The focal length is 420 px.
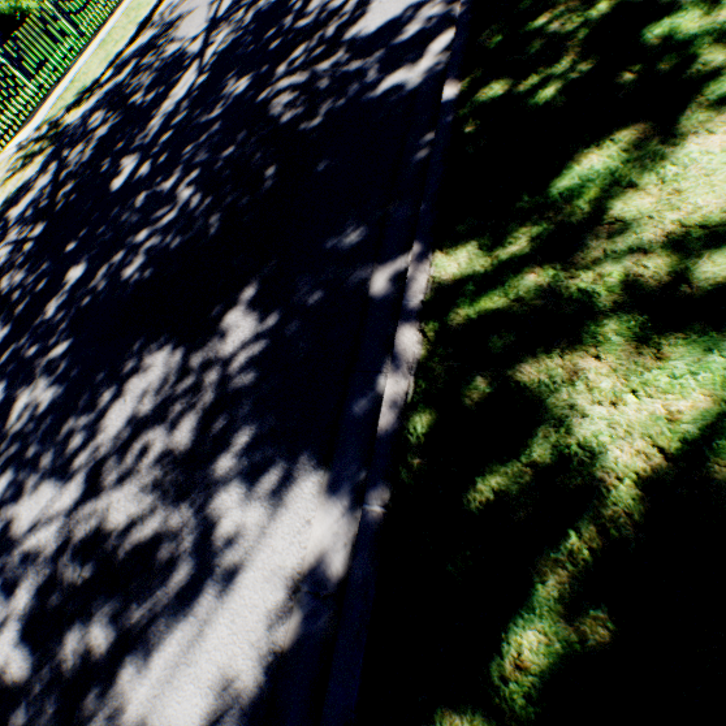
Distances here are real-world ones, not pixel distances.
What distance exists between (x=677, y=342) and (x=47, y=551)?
4627 mm

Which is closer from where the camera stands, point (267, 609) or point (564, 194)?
point (267, 609)

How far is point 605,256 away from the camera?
236 centimetres

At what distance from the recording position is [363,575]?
219 centimetres

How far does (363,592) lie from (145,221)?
17.1 feet

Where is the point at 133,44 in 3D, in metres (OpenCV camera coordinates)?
(-5.75, -7.98, 10.07)

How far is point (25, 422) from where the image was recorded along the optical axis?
444cm

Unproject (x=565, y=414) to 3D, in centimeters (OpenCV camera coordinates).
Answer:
(101, 25, 210)

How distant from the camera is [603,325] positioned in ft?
7.23

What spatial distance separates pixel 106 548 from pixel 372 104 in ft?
15.5

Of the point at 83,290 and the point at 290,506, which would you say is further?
the point at 83,290

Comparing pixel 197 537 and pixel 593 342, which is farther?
pixel 197 537

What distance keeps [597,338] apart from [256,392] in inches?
91.3

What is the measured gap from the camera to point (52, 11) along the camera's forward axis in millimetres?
11580

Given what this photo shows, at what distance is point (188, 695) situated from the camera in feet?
8.01

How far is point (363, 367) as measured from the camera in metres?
2.90

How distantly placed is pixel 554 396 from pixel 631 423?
1.14 feet

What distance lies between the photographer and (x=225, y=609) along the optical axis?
2566 millimetres

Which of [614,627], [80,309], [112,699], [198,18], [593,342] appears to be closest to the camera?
[614,627]

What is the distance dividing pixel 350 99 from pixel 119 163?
4.45 meters

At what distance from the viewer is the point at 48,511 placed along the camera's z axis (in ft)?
11.9

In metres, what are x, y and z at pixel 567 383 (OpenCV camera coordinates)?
(1.06, 0.10, 2.16)

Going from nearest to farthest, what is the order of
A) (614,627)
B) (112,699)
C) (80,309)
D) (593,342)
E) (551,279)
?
(614,627) → (593,342) → (551,279) → (112,699) → (80,309)
